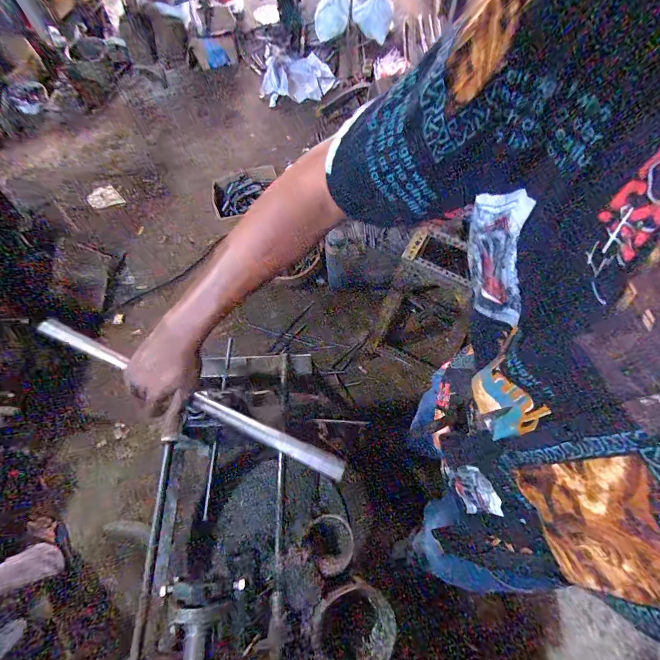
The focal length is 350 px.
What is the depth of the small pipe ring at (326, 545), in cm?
60.9
